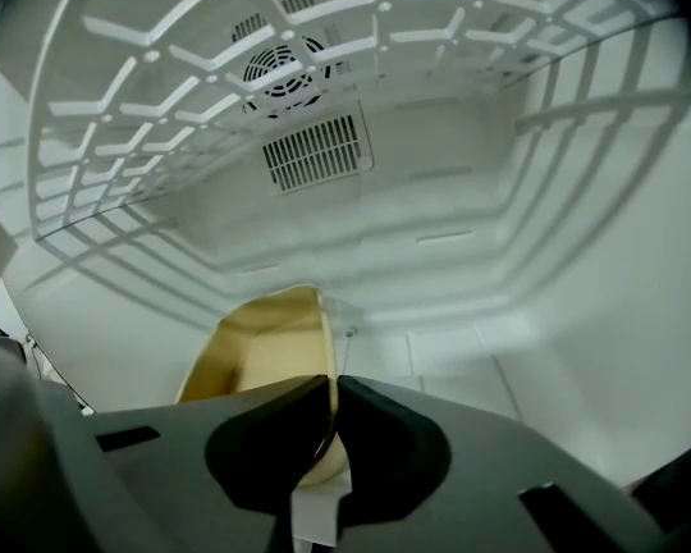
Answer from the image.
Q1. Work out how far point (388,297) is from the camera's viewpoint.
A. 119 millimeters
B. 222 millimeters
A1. B

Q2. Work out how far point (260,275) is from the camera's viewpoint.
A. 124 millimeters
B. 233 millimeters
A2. B

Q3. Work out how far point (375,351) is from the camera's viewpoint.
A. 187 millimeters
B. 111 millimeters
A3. A

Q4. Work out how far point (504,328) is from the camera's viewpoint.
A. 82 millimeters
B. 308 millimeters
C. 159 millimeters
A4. C

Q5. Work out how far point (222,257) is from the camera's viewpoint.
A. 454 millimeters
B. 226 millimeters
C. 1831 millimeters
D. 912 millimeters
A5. B

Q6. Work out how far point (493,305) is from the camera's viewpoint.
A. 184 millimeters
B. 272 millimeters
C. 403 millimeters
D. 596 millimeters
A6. A

